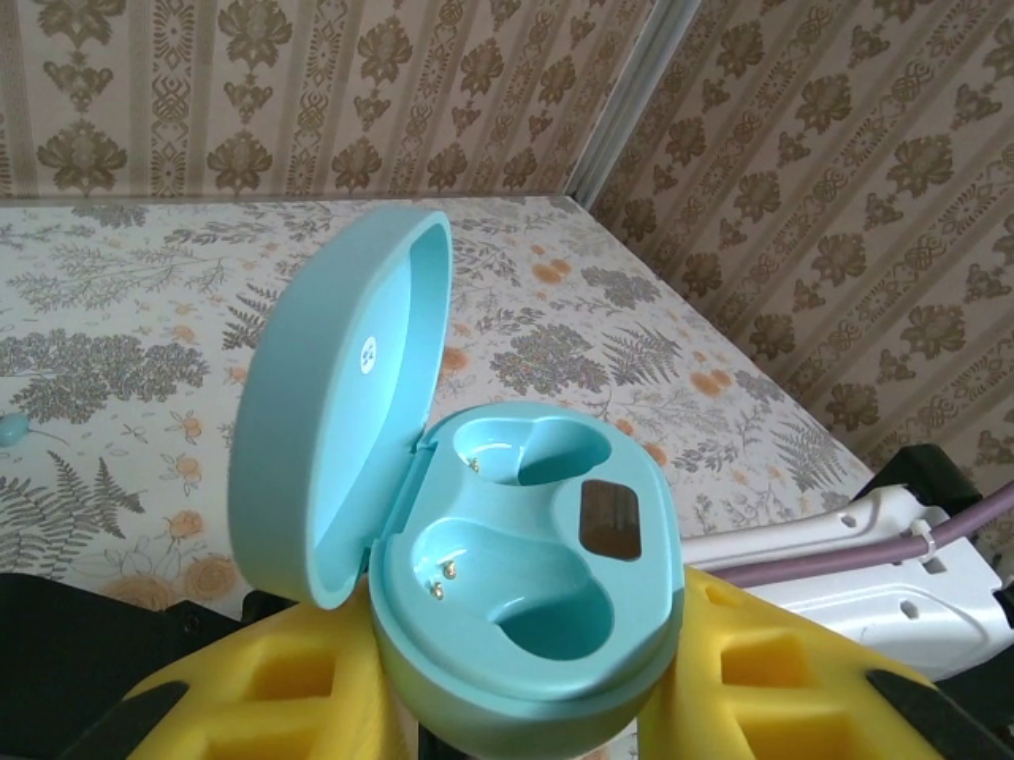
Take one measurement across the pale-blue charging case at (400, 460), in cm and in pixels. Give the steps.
Physical span ~ 5.6 cm
Edge pixels: (274, 312), (625, 724)
Apparent span = sqrt((625 - 274)**2 + (724 - 312)**2) = 541 px
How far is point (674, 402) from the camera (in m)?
0.692
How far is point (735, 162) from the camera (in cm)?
86.0
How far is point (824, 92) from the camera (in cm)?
76.2
